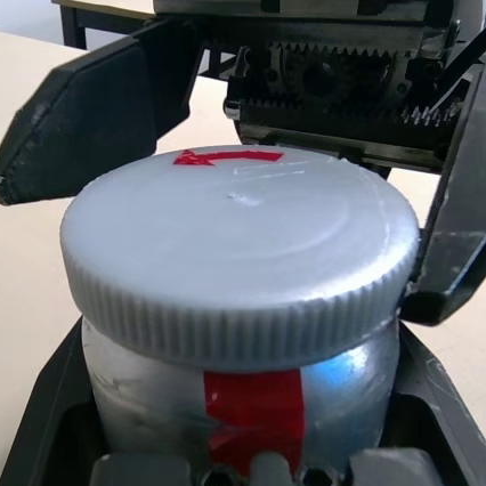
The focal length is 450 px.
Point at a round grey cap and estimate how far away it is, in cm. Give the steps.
Pixel: (236, 259)
Opposite edges: (64, 259), (413, 259)
Span in the image = 413 − 64 = 349 px
Real span ≈ 5.2 cm
Depth = focal length × real span / span in the image = 450 × 5.2 / 349 = 6.7 cm
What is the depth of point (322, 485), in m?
0.063
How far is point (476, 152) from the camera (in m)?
0.092
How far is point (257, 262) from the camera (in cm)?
6.2
